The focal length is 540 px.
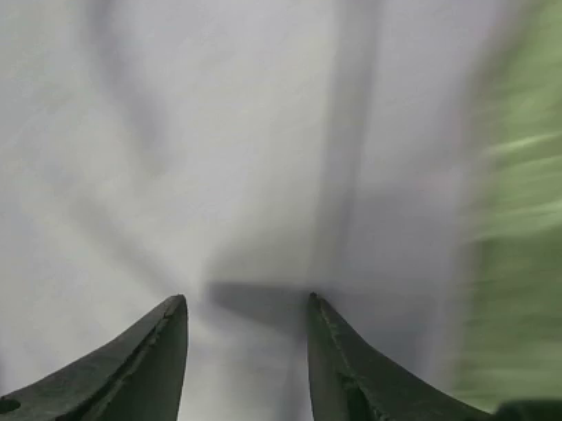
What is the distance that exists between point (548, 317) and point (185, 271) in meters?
0.101

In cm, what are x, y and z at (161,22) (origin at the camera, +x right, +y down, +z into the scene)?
(-3.2, -5.0, 14.7)

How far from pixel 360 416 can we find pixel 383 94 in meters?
0.084

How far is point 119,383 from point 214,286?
7.7cm

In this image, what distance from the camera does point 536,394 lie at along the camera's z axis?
0.461 feet

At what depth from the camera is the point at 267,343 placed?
0.531 feet

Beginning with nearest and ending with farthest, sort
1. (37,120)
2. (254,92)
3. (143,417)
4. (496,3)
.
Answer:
(143,417)
(496,3)
(254,92)
(37,120)

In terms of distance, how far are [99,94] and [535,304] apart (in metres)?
0.132

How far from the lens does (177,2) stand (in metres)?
0.144

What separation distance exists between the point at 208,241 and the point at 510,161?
0.083m

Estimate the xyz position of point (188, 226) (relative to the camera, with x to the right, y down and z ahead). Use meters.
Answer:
(-0.028, 0.005, 0.160)

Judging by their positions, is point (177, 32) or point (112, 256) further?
point (112, 256)

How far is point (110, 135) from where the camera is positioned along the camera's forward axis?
161 millimetres

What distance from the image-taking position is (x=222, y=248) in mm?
158

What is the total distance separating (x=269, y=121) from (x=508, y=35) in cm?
6.0

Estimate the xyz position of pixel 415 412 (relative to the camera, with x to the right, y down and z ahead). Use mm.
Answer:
(18, 27, 72)

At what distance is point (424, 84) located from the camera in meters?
0.130

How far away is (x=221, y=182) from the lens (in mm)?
153

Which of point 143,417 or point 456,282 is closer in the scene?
point 143,417

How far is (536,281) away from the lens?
5.25 inches

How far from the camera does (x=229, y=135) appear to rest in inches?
5.86

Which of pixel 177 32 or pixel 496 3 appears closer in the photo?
pixel 496 3

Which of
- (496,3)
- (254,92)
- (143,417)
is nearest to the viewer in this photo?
(143,417)
